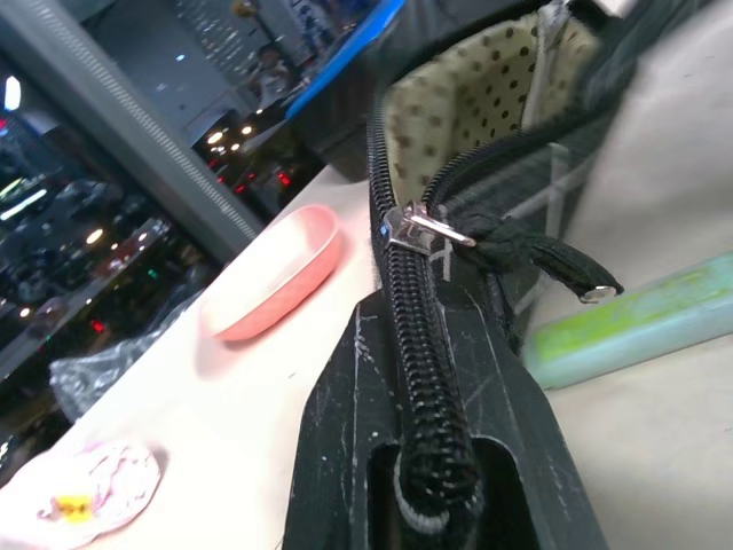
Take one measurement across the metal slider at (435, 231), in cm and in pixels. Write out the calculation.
True span ≈ 1.9 cm
Edges: (383, 219), (475, 241)
Span in the image = sqrt((475 - 383)^2 + (241 - 219)^2) = 95 px
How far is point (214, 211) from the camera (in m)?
0.770
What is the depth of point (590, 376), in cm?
16.0
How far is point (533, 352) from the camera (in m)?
0.172
